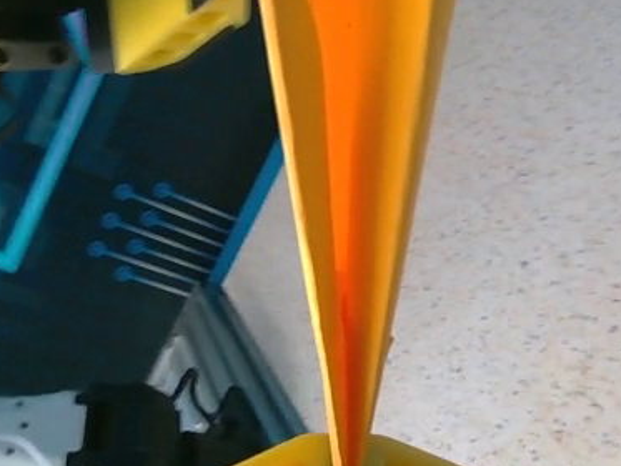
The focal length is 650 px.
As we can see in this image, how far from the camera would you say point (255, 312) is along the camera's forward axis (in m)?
0.65

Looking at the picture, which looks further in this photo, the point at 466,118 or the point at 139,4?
the point at 466,118

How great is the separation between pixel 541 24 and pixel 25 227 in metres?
0.56

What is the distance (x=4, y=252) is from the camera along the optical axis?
71.2 centimetres

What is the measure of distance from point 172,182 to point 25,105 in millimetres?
173

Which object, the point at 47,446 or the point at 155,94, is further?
the point at 155,94

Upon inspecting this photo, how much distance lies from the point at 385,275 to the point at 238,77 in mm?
708

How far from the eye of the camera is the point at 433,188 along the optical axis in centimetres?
47.3

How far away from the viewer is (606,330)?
31.4cm

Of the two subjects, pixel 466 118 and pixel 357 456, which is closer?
pixel 357 456

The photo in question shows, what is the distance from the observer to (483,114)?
455 mm

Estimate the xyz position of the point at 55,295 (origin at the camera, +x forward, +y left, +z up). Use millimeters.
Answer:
(750, 288, -71)

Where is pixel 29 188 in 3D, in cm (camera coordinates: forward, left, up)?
(70.3, 29.9, 4.7)

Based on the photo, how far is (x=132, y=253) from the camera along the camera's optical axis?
769 millimetres

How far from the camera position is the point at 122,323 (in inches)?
31.20

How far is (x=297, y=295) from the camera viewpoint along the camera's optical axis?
58.7 centimetres

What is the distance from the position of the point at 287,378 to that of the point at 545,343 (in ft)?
0.86
